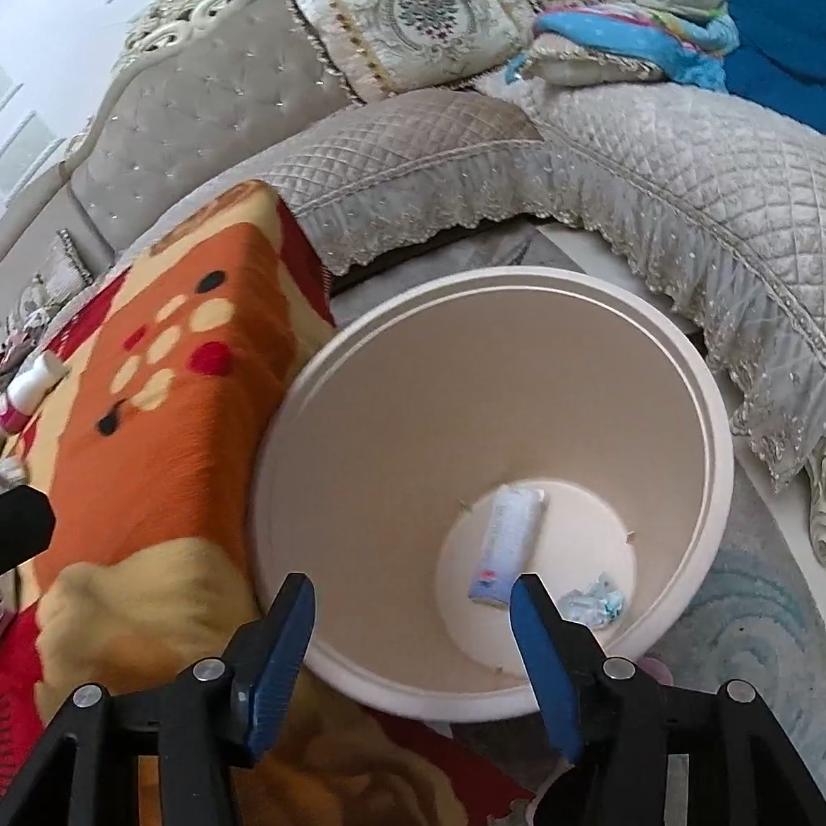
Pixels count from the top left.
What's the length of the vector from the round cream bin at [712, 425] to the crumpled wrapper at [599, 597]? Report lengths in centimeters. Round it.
25 cm.

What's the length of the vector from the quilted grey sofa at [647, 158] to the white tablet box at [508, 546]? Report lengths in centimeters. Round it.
61 cm.

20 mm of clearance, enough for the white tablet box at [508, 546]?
No.

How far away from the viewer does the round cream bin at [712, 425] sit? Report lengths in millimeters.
157 mm.

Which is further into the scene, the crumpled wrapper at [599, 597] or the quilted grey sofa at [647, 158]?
The quilted grey sofa.

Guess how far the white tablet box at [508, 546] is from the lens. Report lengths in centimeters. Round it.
42 cm.

